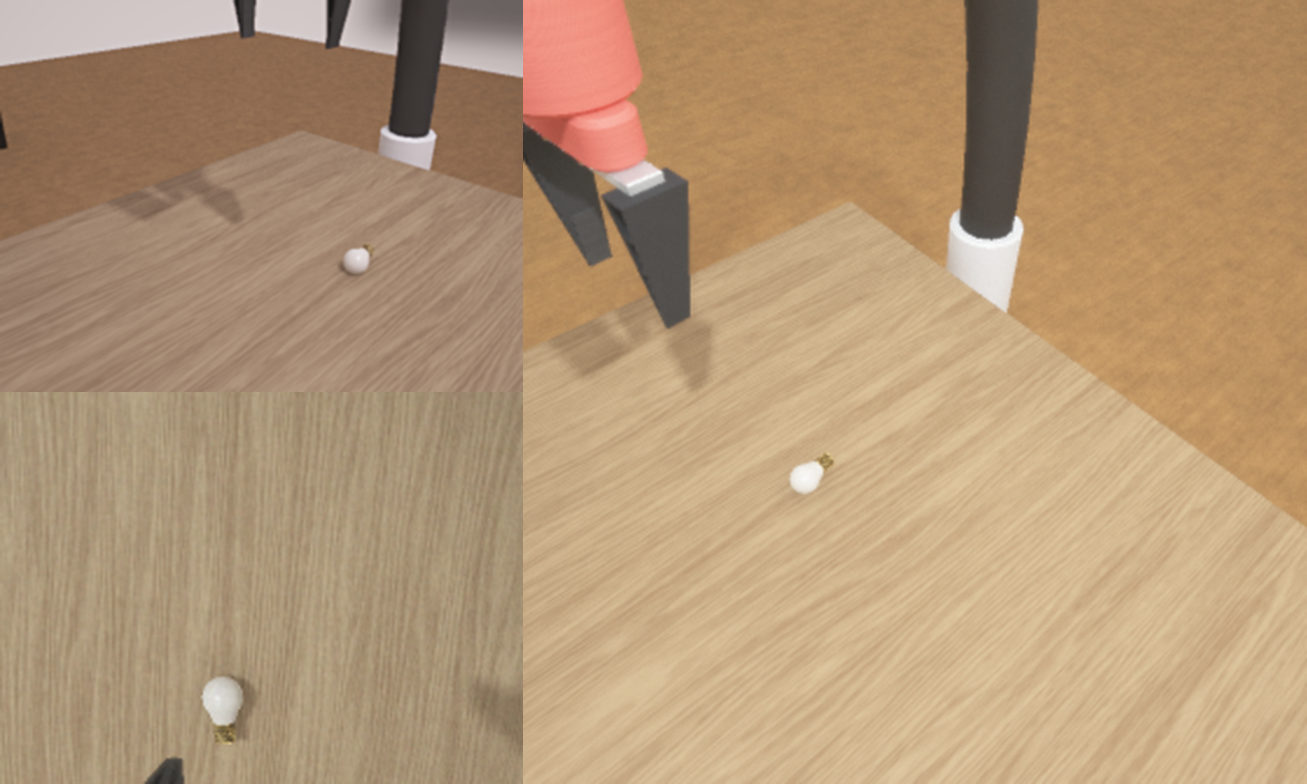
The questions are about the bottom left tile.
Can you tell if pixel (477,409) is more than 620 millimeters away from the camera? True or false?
False.
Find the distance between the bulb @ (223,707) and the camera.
34.2 centimeters.
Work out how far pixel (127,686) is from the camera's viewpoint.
36.7 centimeters.
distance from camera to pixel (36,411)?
33.9 centimeters.
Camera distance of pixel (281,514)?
34.6 centimeters.
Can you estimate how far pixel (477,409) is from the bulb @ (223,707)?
22.8 centimeters.
